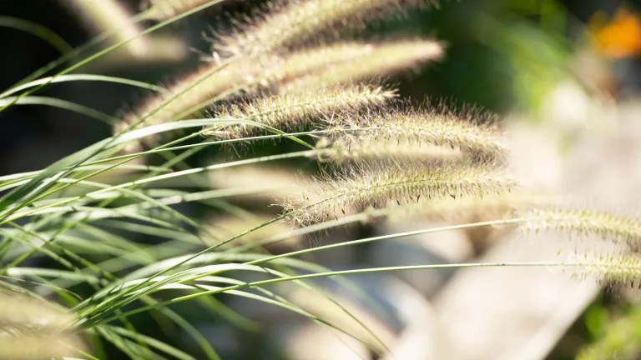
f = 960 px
Query: What is the longest dimension of the fuzzy seed head at pixel (394,187)? Roughly is fine. Write numbers in words.
Result: Four inches
